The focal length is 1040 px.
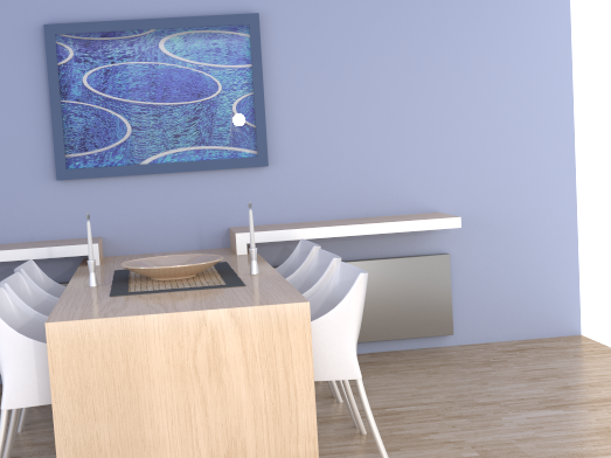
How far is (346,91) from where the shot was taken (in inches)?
248

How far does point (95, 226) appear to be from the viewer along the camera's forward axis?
6127 mm

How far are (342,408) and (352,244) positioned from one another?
1.47m

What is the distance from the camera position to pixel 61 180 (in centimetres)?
608

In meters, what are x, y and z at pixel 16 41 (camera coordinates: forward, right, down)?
(5.98, -1.68, -1.09)

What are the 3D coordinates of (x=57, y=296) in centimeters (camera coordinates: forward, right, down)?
(554, -134, 36)

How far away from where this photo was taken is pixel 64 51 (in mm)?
5957

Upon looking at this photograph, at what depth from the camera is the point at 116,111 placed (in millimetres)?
6029

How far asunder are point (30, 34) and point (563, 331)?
12.3 ft

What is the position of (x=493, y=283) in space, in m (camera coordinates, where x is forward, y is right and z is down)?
(6.52, 1.17, 0.34)

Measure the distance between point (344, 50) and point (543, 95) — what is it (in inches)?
50.2

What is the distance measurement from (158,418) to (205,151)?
251 centimetres

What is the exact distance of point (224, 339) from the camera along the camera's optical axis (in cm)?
393

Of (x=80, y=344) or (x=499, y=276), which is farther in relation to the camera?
(x=499, y=276)

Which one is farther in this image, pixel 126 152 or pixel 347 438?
pixel 126 152

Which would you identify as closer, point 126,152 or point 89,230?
point 89,230

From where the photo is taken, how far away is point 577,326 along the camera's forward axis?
6629 mm

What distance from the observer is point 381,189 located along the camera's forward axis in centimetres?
637

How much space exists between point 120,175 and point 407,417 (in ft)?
7.48

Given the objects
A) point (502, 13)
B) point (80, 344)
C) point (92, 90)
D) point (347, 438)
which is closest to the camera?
point (80, 344)

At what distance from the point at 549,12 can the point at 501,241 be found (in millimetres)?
1428

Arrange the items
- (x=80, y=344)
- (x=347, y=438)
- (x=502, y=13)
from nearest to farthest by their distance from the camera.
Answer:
(x=80, y=344) < (x=347, y=438) < (x=502, y=13)

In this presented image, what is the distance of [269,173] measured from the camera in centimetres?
626
